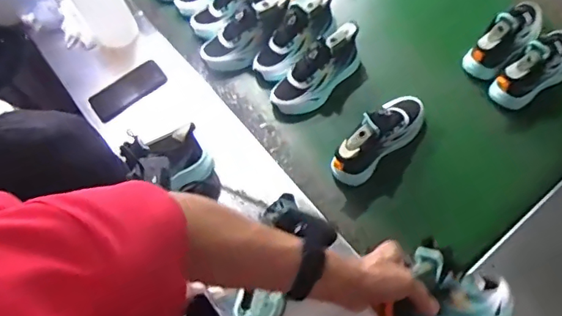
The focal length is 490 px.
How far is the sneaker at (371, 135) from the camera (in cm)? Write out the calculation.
Edges: (332, 175), (419, 98)
Actual size across the line of sight ≈ 21.5 cm
Size in the image = √((419 - 332)² + (175 - 98)²) = 116 px
Distance from the camera = focal length · actual size / size in the image = 490 · 21.5 / 116 = 90.8 cm
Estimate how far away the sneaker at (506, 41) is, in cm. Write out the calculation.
Edges: (537, 4), (469, 75)
Actual size across the line of sight ≈ 20.1 cm
Size in the image = √((537 - 469)² + (75 - 4)²) = 98 px
Distance from the camera = focal length · actual size / size in the image = 490 · 20.1 / 98 = 100.5 cm
